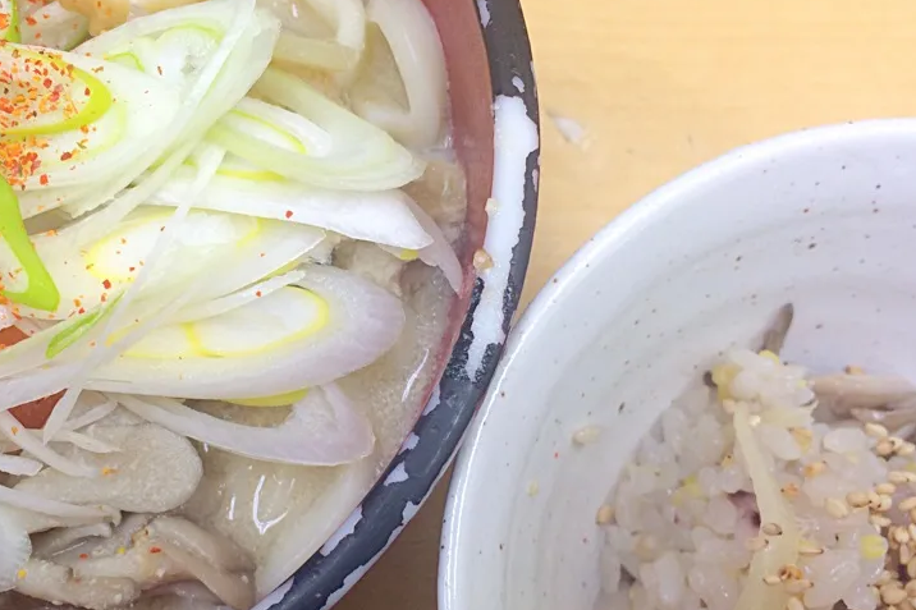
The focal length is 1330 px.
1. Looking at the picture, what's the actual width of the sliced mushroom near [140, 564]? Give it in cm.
Roughly 1 cm
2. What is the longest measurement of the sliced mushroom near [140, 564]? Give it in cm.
Roughly 3 cm
